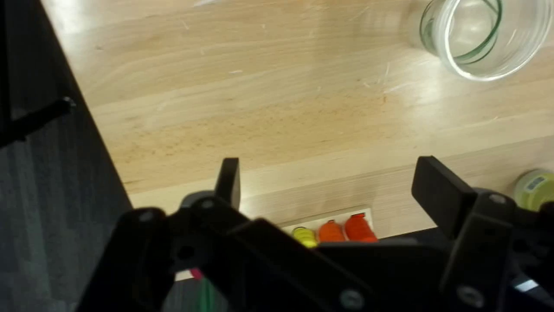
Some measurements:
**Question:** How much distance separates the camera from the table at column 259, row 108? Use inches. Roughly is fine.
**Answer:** The table at column 259, row 108 appears at a camera distance of 17in.

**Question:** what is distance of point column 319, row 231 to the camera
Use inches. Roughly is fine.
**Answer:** Point column 319, row 231 lies at roughly 19in from the camera.

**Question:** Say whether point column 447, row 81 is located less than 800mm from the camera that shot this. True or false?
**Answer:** true

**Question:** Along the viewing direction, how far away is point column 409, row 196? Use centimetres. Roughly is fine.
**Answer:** Measured from the camera, point column 409, row 196 is 50cm away.

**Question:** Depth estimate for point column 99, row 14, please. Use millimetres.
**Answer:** The z-distance from the camera to point column 99, row 14 is 373mm.

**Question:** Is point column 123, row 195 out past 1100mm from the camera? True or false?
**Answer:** true

